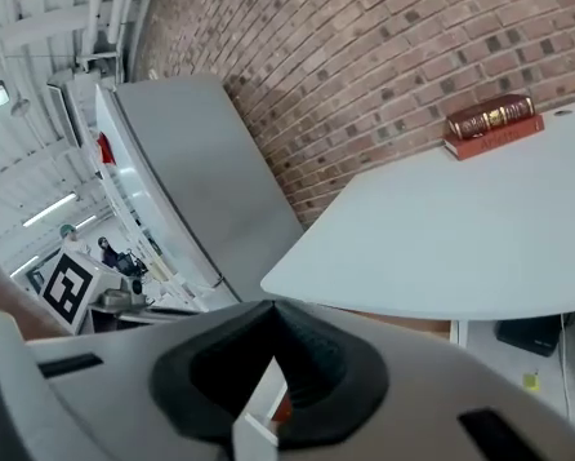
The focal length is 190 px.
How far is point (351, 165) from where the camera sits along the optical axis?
29.90 inches

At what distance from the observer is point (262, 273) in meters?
0.83

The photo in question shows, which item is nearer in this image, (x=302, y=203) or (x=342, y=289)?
(x=342, y=289)

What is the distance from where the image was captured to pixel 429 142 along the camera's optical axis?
1.771ft

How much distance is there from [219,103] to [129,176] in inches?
20.43

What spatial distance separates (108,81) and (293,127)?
2.07 m

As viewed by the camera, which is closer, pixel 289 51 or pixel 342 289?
pixel 342 289

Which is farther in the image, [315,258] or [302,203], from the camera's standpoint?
[302,203]

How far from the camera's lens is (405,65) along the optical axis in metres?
0.43

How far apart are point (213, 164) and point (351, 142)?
562 mm

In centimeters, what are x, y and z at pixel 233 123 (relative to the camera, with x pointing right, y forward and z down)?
(-25.0, 80.8, -50.1)

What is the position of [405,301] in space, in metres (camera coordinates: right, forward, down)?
(0.138, 0.209, 0.085)

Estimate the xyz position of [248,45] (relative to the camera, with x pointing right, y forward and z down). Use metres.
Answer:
(-0.168, 0.637, -0.827)

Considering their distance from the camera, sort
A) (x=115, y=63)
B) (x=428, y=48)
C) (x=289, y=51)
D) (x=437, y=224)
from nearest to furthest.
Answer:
(x=437, y=224) < (x=428, y=48) < (x=289, y=51) < (x=115, y=63)

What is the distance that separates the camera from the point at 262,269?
838 mm

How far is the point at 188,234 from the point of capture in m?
0.63

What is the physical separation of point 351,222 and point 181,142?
662mm

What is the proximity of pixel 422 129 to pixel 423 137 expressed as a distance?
2.7 cm

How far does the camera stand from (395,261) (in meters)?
0.27

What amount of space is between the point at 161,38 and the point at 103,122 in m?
1.01

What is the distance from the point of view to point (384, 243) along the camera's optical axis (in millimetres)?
322

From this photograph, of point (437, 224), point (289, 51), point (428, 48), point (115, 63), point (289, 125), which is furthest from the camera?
point (115, 63)

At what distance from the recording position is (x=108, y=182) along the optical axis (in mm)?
856
